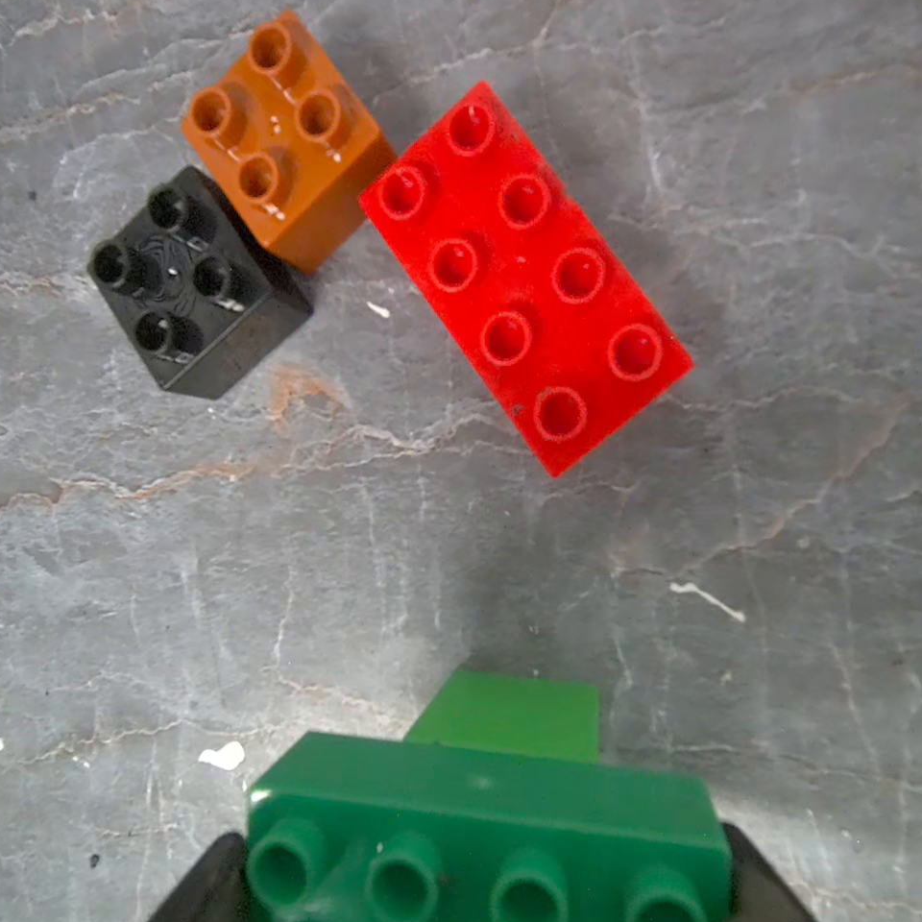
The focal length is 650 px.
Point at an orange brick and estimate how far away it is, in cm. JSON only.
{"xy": [294, 148], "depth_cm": 12.8}
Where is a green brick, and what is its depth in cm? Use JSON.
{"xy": [492, 900], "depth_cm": 7.9}
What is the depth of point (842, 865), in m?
0.128
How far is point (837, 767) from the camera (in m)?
0.128
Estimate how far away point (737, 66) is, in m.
0.129
